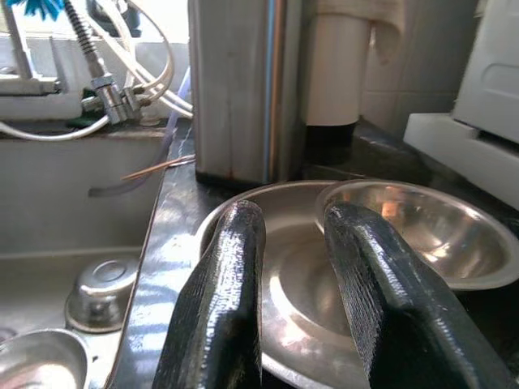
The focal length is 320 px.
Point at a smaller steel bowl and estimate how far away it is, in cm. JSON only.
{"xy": [98, 300], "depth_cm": 46.8}
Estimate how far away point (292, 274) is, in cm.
23.4
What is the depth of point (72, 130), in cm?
50.7
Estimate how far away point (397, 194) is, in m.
0.252
